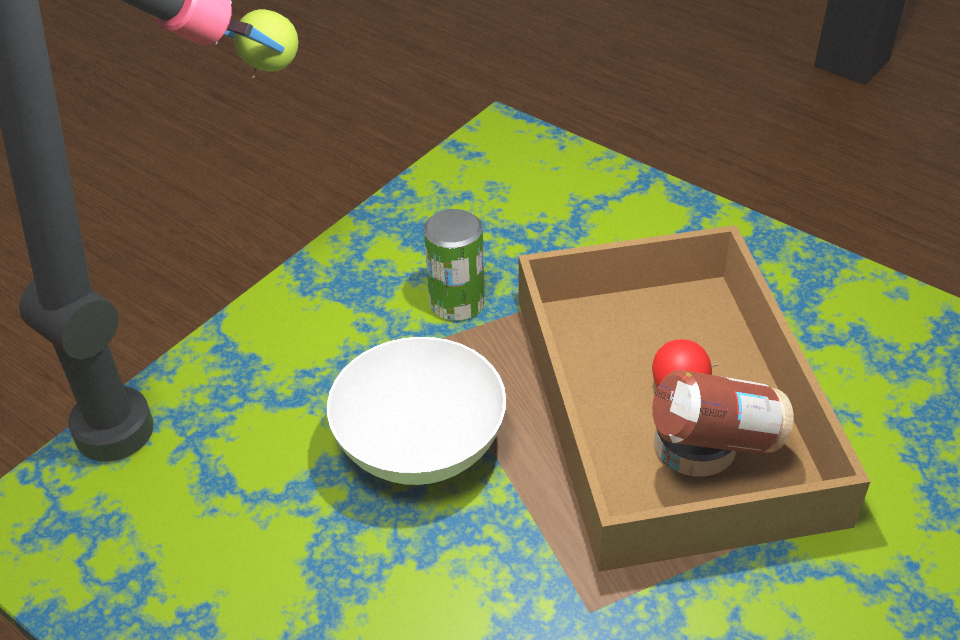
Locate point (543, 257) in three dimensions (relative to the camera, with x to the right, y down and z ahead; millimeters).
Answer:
(73, -72, 1323)

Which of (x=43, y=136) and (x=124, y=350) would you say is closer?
(x=43, y=136)

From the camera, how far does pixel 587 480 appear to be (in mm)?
1101

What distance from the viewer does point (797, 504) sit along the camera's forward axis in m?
1.09

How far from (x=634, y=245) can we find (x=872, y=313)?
0.958 feet

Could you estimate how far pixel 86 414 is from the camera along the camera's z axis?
3.927 feet

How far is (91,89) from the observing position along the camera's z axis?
3028mm

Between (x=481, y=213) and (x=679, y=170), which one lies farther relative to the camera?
(x=679, y=170)

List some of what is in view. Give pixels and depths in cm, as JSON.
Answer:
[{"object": "can", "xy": [455, 264], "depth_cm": 129.2}]

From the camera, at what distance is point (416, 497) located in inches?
46.50

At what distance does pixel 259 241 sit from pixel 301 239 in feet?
0.31

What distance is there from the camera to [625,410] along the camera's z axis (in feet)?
4.11

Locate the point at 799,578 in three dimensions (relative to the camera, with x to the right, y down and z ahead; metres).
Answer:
(0.305, 0.247, 1.103)

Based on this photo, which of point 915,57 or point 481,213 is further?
point 915,57

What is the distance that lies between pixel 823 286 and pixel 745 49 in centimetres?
185.5

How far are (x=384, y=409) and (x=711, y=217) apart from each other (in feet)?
1.69

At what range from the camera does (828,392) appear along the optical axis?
1267 millimetres

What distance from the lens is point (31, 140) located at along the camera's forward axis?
0.98m
